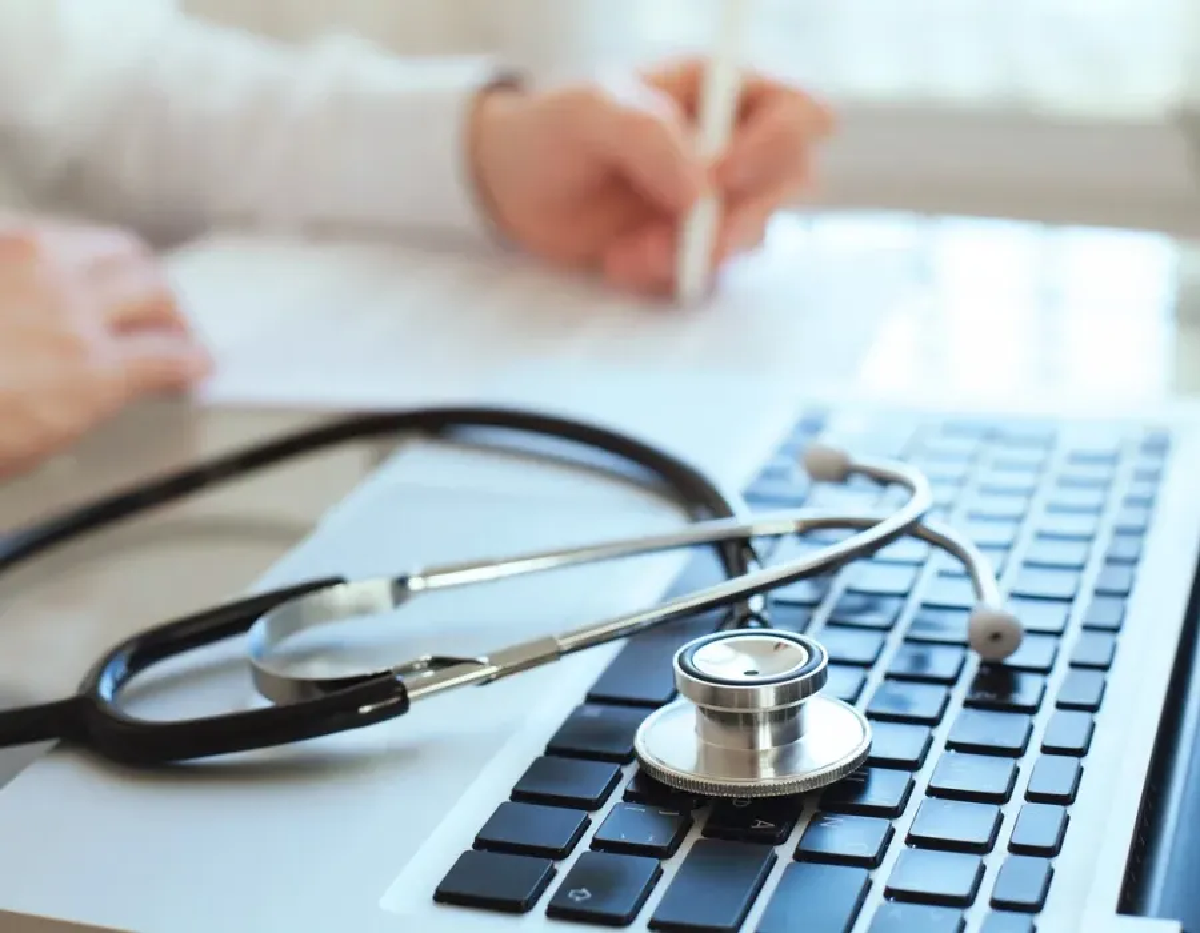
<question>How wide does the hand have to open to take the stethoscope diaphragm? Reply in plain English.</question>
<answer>Best guess: 45 millimetres.</answer>
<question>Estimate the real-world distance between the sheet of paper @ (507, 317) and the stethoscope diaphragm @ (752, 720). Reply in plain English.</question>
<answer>Best guess: 330 millimetres.</answer>
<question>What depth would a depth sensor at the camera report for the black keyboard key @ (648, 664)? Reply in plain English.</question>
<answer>571 millimetres.</answer>
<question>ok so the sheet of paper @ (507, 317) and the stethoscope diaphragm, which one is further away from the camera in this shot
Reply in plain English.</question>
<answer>Looks like the sheet of paper.</answer>
